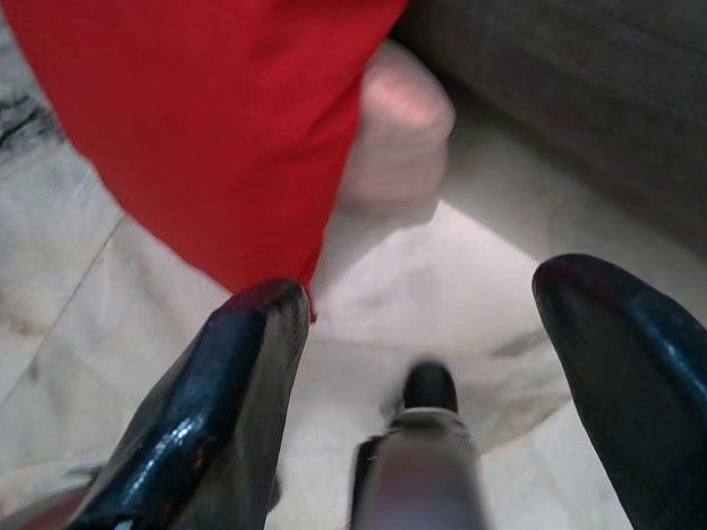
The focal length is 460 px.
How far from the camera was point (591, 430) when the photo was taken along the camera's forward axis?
0.280 feet

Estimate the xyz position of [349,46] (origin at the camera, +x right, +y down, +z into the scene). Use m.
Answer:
(-0.003, -0.137, 0.287)

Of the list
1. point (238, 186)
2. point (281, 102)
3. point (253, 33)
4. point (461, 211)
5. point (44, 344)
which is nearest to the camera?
point (253, 33)

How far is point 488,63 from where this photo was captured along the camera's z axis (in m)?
0.324

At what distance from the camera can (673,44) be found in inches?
10.11

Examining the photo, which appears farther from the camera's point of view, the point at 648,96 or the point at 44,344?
the point at 44,344

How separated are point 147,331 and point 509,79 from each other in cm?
63.6

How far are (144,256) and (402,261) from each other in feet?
1.344

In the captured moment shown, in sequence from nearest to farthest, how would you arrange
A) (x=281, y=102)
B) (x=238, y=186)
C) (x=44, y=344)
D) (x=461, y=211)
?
(x=281, y=102)
(x=238, y=186)
(x=461, y=211)
(x=44, y=344)

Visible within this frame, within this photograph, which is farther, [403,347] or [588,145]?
[403,347]

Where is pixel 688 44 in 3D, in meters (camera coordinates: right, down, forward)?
(0.184, -0.121, 0.254)

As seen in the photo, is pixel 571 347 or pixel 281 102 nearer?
pixel 571 347

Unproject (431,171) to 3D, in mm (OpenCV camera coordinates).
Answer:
(79, -96, 474)

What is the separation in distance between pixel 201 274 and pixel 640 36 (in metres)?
0.618

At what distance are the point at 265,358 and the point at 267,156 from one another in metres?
0.287

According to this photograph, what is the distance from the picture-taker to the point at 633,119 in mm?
297

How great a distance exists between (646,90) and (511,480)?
54.0 centimetres

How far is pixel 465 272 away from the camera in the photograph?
64.8 centimetres

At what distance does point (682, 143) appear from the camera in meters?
0.293

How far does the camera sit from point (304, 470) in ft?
2.214

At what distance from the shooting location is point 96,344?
29.14 inches

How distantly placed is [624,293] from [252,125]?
0.282m

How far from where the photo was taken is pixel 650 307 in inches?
2.75
